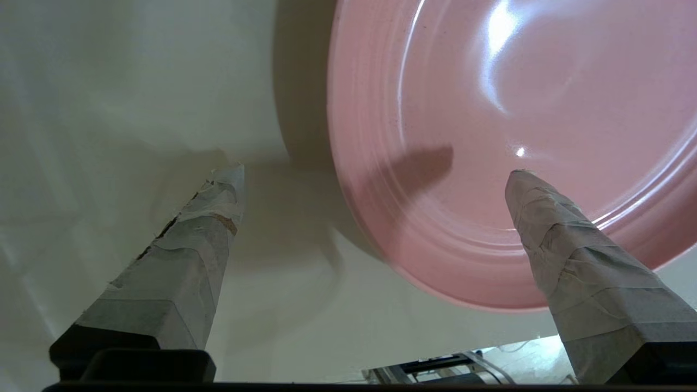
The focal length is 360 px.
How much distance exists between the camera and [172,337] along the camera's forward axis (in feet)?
0.24

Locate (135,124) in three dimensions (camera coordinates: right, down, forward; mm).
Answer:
(-73, -25, 118)

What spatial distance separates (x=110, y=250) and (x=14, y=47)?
73 millimetres

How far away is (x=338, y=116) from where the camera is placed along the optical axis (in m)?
0.12

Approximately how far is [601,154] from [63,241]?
228mm

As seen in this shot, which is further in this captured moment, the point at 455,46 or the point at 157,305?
the point at 455,46

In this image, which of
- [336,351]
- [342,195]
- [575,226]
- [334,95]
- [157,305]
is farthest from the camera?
[336,351]

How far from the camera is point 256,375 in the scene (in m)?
0.18

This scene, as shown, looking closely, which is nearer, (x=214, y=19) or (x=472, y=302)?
(x=214, y=19)

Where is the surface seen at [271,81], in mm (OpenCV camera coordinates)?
(-27, -40, 120)

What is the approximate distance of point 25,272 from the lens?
0.13 metres

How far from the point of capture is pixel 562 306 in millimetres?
92

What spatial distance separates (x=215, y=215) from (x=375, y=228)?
0.06m

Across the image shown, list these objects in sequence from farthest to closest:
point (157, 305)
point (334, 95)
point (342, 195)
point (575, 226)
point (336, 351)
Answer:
point (336, 351) → point (342, 195) → point (334, 95) → point (575, 226) → point (157, 305)

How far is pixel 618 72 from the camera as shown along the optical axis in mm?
144

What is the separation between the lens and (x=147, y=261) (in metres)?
0.09

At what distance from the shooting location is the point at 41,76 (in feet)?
0.35

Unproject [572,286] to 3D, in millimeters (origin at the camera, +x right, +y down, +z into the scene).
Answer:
(55, 22, 88)

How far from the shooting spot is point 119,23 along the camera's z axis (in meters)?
0.10

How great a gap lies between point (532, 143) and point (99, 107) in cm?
16.3

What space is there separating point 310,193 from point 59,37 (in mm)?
91

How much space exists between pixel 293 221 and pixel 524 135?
10.3 cm

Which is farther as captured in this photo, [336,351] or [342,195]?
[336,351]
